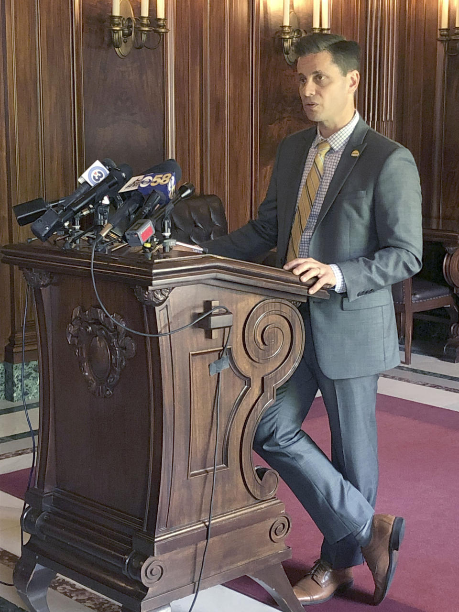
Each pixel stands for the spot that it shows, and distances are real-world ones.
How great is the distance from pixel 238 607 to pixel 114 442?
0.81m

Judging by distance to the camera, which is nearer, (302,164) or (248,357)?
(248,357)

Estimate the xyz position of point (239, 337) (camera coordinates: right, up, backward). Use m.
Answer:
(0.03, -0.08, -2.34)

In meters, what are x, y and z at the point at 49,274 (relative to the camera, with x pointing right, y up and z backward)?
(-0.51, 0.09, -2.50)

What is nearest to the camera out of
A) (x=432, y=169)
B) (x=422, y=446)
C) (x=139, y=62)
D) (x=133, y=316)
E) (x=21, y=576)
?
(x=133, y=316)

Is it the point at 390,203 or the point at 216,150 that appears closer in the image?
the point at 390,203

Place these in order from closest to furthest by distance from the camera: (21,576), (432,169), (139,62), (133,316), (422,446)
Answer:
(133,316) → (21,576) → (422,446) → (139,62) → (432,169)

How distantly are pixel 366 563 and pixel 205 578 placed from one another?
2.54 ft

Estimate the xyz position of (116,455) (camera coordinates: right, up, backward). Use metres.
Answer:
(-0.30, -0.40, -2.38)

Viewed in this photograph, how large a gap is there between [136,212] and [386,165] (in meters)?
0.79

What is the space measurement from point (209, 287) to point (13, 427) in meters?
2.77

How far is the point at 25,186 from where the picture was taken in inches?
202

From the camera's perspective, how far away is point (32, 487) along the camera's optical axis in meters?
2.62

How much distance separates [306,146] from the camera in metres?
2.91

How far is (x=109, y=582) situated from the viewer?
2277 mm

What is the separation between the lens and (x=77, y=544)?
2.42 m

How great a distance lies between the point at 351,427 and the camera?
2727 millimetres

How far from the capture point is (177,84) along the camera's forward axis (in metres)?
5.77

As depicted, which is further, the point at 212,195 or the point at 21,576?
the point at 212,195

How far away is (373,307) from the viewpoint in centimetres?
271

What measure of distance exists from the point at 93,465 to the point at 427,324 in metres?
4.96

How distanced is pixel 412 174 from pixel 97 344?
108 centimetres

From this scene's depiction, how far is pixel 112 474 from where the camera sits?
2396 millimetres
